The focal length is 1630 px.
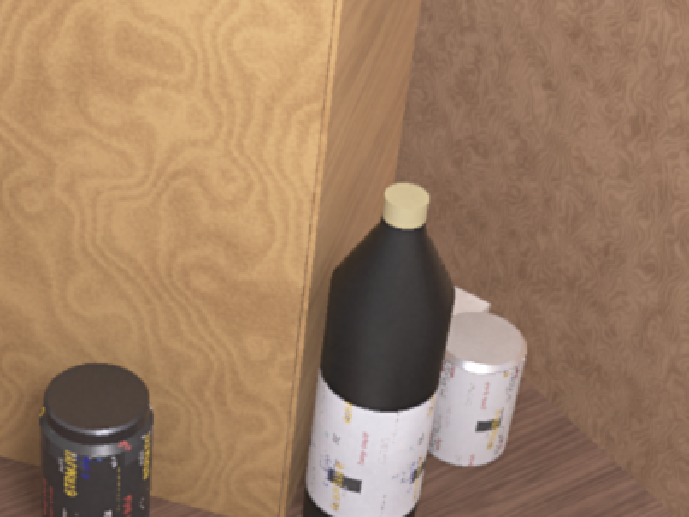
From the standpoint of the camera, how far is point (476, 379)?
1274mm

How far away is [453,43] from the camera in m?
1.908

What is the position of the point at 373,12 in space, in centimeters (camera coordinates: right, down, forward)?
(2.0, -16.8, 112.1)

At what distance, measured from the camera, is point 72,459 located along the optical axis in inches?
44.42

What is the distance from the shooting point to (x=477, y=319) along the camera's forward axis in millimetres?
1315

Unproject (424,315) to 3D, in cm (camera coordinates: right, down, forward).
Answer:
(5.4, 3.9, 110.7)

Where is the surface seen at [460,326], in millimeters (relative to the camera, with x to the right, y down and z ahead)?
(93, 54, 1306)

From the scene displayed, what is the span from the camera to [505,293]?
6.455ft

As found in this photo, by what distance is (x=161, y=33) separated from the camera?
102.4 centimetres

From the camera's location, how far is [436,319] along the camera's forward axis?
43.83 inches

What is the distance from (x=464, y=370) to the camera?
4.174ft

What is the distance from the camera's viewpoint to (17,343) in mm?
1214
